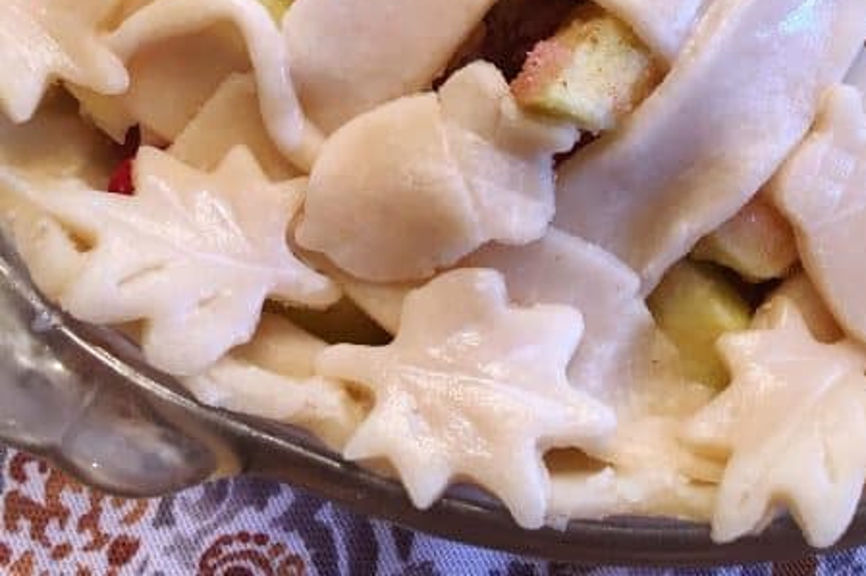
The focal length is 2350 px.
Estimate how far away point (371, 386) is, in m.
0.42
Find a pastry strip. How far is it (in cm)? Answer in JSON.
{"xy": [764, 52], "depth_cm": 41.9}
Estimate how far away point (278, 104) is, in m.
0.42
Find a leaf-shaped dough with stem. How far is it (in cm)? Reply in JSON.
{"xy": [473, 393], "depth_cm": 41.5}
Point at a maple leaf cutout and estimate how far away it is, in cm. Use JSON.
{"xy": [174, 255], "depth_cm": 41.8}
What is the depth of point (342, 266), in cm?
42.4
